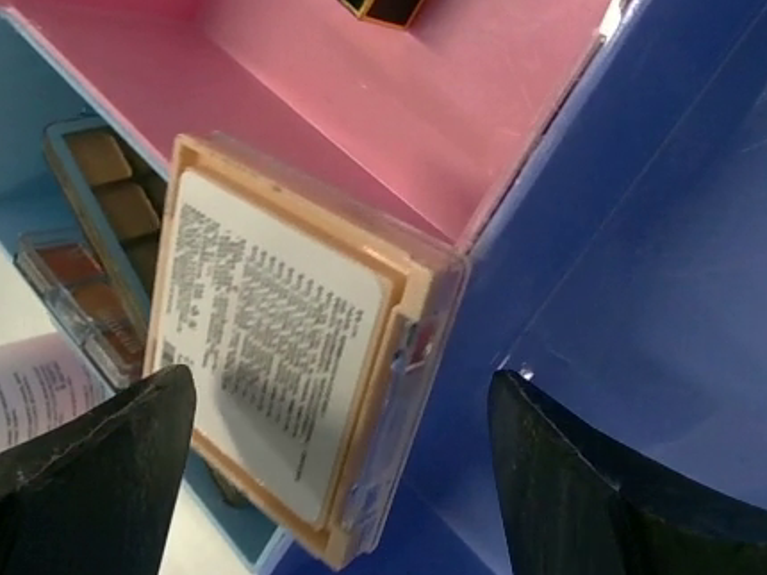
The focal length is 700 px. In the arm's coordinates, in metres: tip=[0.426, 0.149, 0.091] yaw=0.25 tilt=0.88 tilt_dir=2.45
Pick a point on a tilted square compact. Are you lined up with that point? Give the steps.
Tilted square compact: at (270, 336)
Going straight down, the gripper lands at: (337, 384)
Offset right in the picture: about -0.006 m
Offset up in the picture: about 0.012 m
Picture right, in the arm's axes = (cos(yaw), sin(yaw)) = (cos(0.25), sin(0.25)) = (0.969, 0.247)
Picture up, in the arm's axes = (-sin(yaw), cos(yaw)) = (-0.247, 0.969)
Move = offset right * picture right + offset up * picture up = -0.006 * (0.969, 0.247) + 0.012 * (-0.247, 0.969) = (-0.009, 0.010) m
Target = tip + move = (0.426, 0.149) + (-0.009, 0.010) = (0.417, 0.159) m
Length of the move = sqrt((-0.009)^2 + 0.010^2) = 0.013 m
Lined up (within 0.02 m)? 0.013 < 0.02, so yes
